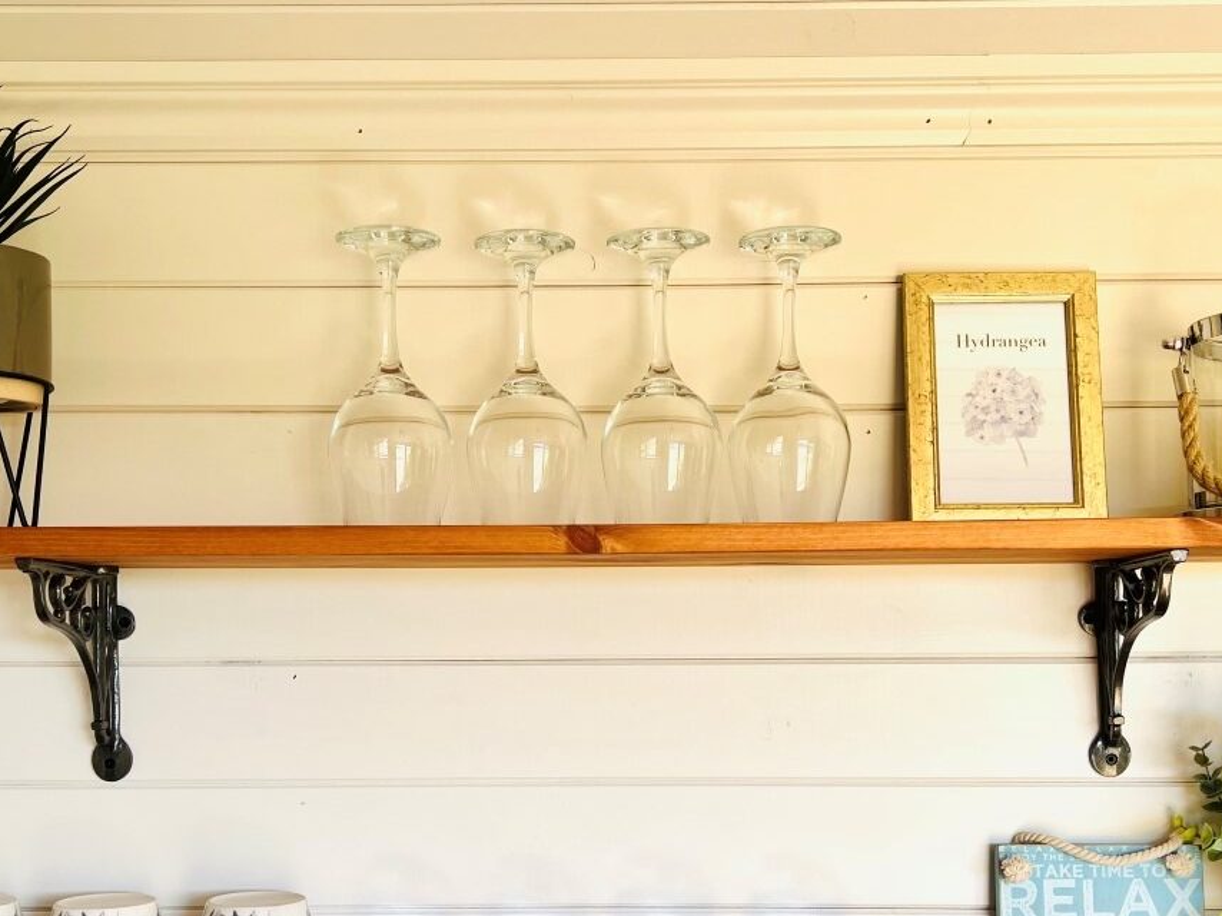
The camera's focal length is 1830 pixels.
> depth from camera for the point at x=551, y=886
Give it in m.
1.28 m.
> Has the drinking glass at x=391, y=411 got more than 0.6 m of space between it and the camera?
Yep.
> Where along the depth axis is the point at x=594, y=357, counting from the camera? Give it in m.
1.29 m.
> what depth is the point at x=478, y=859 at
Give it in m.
1.28 m.
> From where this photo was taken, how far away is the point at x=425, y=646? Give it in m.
1.28 m.
